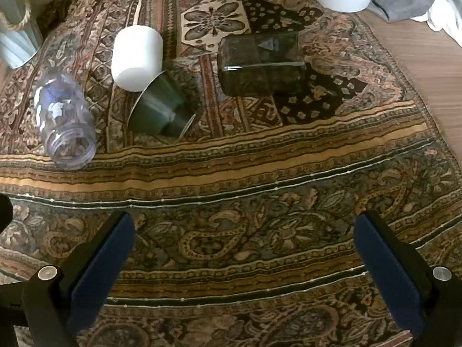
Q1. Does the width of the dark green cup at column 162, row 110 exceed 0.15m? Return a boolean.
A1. False

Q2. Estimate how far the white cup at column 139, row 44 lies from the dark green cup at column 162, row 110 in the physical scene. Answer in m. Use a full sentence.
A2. Taking depth into account, the dark green cup at column 162, row 110 and the white cup at column 139, row 44 are 0.102m apart.

